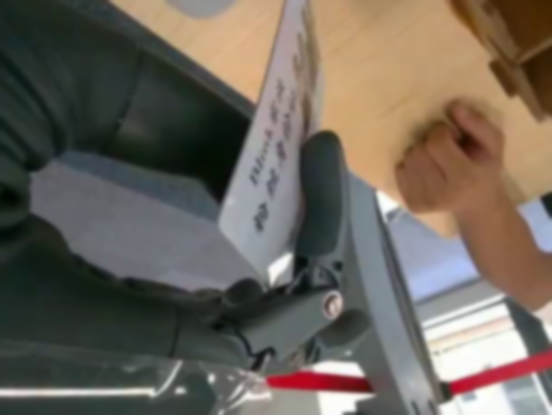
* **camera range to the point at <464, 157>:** 36cm
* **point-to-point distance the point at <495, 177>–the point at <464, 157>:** 4cm
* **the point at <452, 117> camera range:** 36cm
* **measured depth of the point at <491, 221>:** 41cm
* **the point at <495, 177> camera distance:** 36cm
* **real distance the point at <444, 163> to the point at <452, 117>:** 5cm
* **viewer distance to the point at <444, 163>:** 36cm
